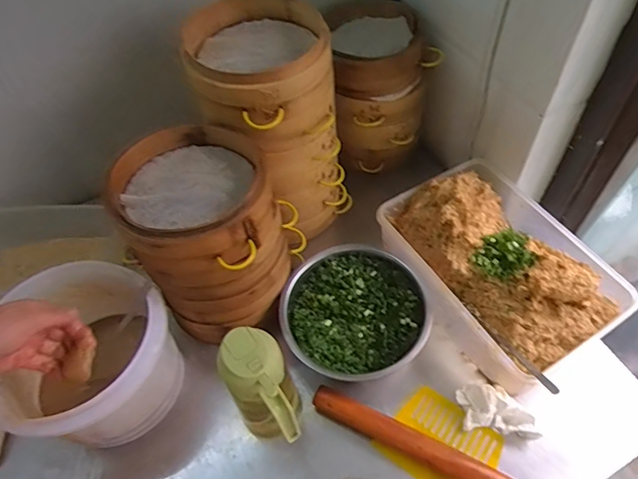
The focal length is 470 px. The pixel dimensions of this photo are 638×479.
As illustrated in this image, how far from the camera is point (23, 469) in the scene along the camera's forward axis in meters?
0.580

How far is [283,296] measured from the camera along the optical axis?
24.77 inches

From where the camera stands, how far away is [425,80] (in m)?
0.750

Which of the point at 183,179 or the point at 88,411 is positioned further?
the point at 183,179

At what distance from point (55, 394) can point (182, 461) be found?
0.562ft

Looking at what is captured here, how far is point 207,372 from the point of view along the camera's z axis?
2.139 feet

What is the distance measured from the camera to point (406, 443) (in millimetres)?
546

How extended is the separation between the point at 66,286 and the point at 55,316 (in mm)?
122

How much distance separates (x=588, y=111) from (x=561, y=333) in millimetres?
305

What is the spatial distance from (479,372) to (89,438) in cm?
48.6

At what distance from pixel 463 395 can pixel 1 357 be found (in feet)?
1.655

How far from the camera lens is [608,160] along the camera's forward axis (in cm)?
65.4

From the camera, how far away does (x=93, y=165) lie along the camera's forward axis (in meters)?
0.887

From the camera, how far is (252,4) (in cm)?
60.6

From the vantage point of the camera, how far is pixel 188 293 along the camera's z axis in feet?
1.843

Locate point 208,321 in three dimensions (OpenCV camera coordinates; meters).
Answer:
(-0.139, 0.104, 0.608)

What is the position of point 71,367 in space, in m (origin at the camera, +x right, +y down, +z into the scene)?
(-0.256, 0.133, 0.507)

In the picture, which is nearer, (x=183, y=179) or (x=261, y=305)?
(x=183, y=179)

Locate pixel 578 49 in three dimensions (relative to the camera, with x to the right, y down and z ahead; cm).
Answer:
(30.4, -22.2, 52.2)

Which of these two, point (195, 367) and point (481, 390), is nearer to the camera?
point (481, 390)

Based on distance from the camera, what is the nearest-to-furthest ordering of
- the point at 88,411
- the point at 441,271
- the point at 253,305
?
the point at 88,411 < the point at 253,305 < the point at 441,271

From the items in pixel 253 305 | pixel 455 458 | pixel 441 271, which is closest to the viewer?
pixel 455 458

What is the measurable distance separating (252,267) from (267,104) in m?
0.188
